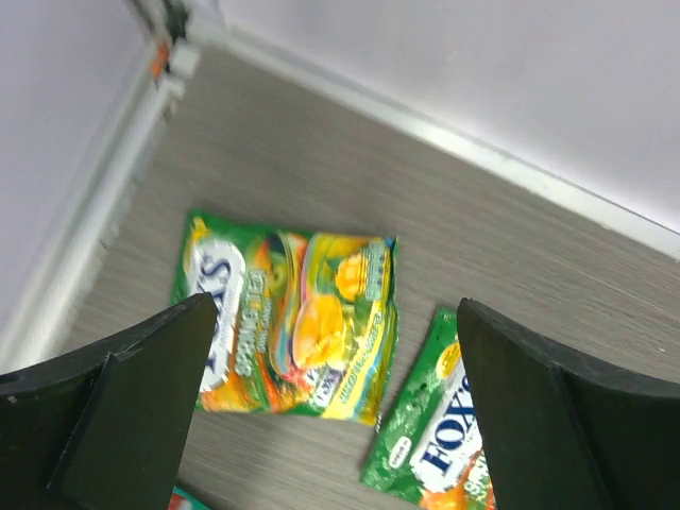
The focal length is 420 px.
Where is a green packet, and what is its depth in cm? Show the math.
Location: (305, 335)
Endpoints: (270, 411), (296, 229)
Span in the image = √((296 - 270)² + (411 - 229)²) = 184 px
Physical span ≈ 12.6 cm
Distance from the camera = focal length · physical span / span in the image = 420 · 12.6 / 184 = 28.8 cm
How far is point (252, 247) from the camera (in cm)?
28.9
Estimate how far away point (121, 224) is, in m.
0.306
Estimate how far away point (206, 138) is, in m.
0.314
